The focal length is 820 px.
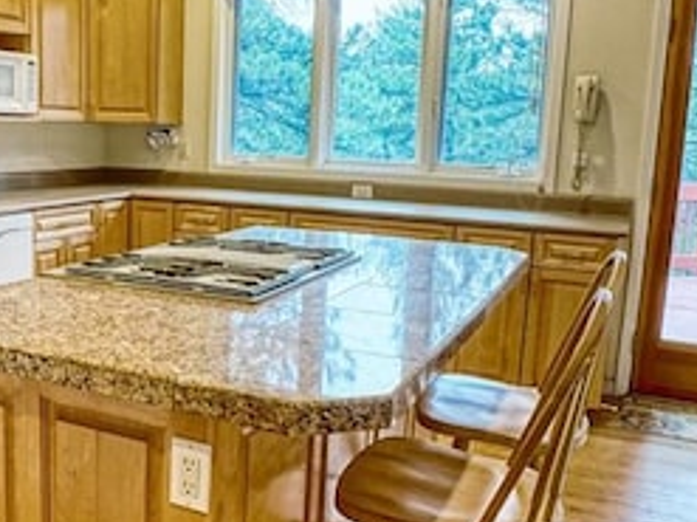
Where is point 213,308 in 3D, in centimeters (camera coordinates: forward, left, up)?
(168, 29, -10)

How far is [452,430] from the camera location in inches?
85.8

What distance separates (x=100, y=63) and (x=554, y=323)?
2764 mm

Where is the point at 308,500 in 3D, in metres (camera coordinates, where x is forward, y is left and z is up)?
(1.71, 0.09, -0.49)

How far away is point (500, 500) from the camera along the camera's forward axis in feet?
5.11

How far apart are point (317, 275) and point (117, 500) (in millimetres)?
928

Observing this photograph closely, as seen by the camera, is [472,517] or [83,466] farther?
[472,517]

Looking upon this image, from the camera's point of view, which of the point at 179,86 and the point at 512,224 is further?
the point at 179,86

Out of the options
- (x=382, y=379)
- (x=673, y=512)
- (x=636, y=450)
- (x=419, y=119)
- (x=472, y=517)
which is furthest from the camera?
(x=419, y=119)

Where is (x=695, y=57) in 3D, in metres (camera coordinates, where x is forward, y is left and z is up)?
(4.20, -1.55, 0.94)

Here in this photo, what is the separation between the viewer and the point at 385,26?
183 inches

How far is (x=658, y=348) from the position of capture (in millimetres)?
4423

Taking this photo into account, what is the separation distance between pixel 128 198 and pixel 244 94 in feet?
3.22

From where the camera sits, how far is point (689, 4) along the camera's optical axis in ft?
13.6

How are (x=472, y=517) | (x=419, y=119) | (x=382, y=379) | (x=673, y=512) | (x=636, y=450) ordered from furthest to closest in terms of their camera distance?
(x=419, y=119) → (x=636, y=450) → (x=673, y=512) → (x=472, y=517) → (x=382, y=379)

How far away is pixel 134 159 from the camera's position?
17.0 ft

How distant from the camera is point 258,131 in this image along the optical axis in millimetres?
4960

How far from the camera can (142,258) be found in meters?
2.15

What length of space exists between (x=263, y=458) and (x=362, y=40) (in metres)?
3.60

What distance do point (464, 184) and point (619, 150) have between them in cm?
74

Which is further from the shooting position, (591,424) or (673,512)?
(591,424)

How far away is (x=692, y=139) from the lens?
425cm

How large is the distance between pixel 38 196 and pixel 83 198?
0.79ft
